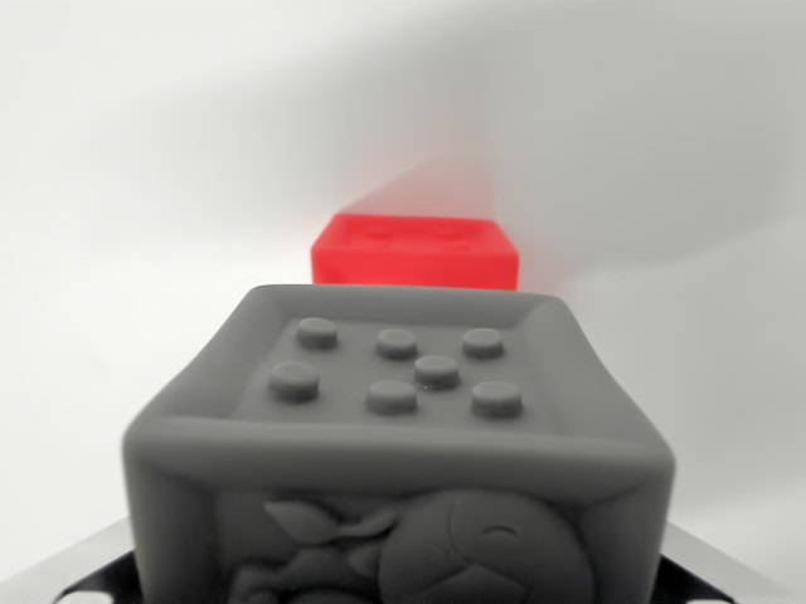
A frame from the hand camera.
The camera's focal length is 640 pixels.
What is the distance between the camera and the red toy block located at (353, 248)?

0.168 meters, roughly.

